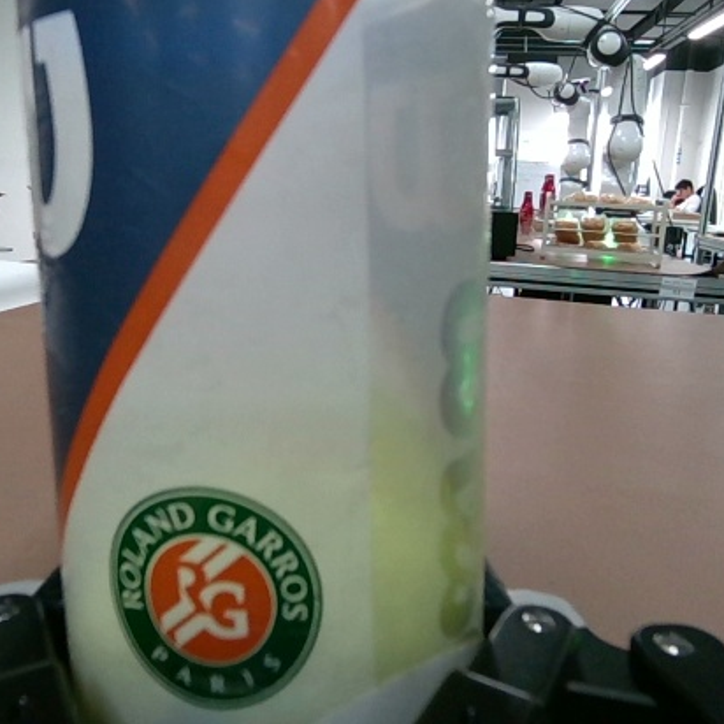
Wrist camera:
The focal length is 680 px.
- What's the distance between the gripper's fingertips and the can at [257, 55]? Round it. Reply in plain English.
- The gap between the jaw tips and the can is about 12 cm.
